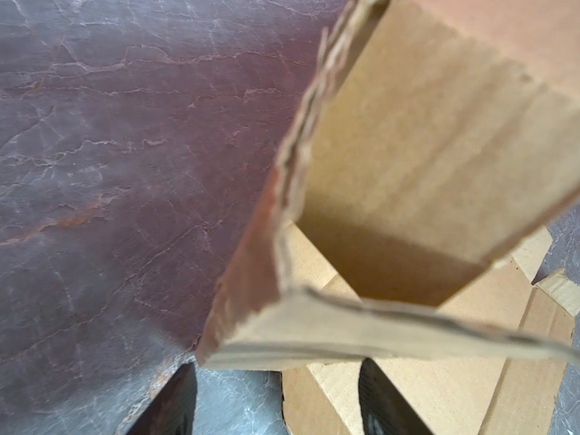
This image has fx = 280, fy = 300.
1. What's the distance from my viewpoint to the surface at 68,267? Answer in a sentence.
The z-distance from the camera to the surface at 68,267 is 0.150 metres.
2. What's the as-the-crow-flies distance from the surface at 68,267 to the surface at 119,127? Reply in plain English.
Straight-line distance, the surface at 68,267 to the surface at 119,127: 0.091 metres.
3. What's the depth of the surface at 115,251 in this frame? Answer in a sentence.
The camera's distance to the surface at 115,251 comes out to 0.162 metres.
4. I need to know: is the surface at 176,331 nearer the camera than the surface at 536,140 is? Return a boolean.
False
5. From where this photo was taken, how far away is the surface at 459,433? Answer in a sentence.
The surface at 459,433 appears at a camera distance of 0.221 metres.
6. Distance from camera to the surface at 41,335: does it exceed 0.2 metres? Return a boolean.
False
